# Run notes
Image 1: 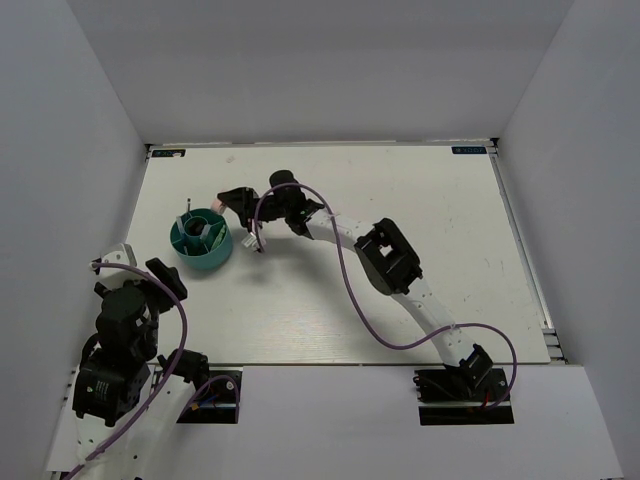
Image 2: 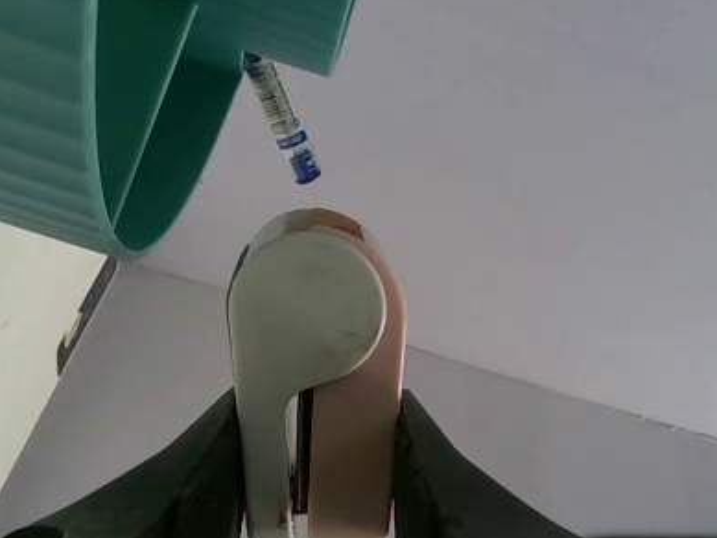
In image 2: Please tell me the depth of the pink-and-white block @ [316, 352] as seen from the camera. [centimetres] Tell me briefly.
Looks like 12 centimetres.
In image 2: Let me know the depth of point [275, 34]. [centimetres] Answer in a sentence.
The depth is 13 centimetres.
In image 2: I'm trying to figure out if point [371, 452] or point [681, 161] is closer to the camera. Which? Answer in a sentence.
Point [371, 452] is in front.
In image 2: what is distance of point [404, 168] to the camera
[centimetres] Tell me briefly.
Approximately 52 centimetres.
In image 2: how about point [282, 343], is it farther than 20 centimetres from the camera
No
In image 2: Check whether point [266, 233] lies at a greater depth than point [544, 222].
No
